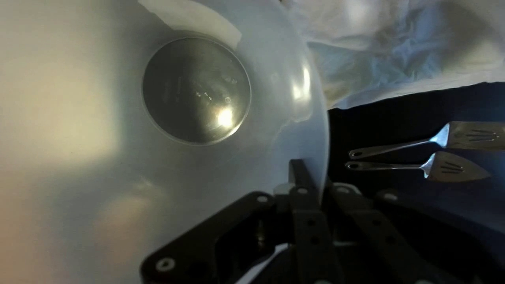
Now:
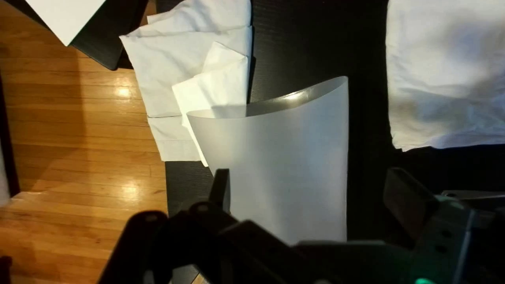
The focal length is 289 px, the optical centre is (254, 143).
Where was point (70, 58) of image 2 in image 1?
out of view
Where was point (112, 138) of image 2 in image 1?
out of view
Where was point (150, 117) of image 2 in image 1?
out of view
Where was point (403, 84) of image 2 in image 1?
[305, 38]
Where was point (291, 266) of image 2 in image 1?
on the gripper
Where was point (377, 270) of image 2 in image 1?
on the gripper
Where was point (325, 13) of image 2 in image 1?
out of view
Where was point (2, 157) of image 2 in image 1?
out of view
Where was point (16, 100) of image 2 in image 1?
out of view
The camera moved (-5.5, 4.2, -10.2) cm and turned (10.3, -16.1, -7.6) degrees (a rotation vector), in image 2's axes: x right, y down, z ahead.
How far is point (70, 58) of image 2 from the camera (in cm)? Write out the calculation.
Match in image 1: out of view, so can't triangulate
Estimated depth ≈ 158.2 cm
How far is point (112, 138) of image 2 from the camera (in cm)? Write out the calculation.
Match in image 1: out of view, so can't triangulate
Estimated depth ≈ 163.9 cm
